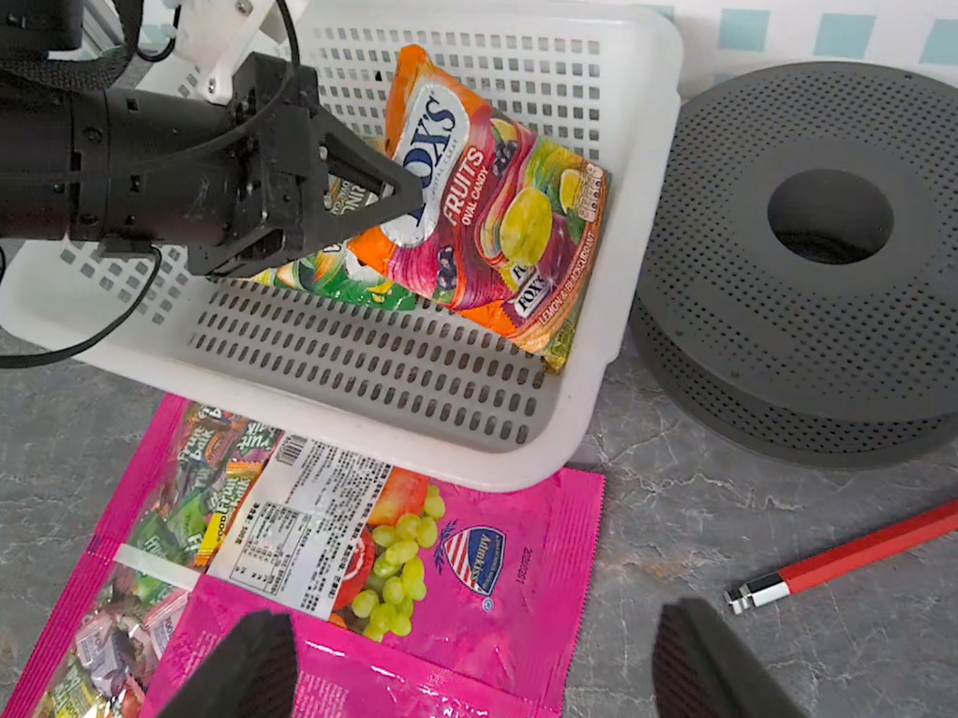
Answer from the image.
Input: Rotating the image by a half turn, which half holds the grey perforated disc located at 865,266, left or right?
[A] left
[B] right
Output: [A] left
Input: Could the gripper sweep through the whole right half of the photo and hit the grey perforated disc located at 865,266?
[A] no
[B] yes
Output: [B] yes
